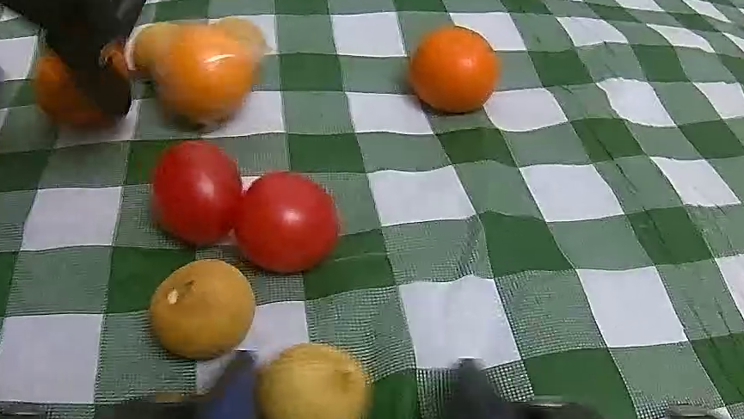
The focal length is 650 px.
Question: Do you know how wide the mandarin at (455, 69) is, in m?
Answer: around 0.035 metres

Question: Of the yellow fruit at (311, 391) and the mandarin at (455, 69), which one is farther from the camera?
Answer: the mandarin

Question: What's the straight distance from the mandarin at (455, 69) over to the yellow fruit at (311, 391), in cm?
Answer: around 15.5 centimetres

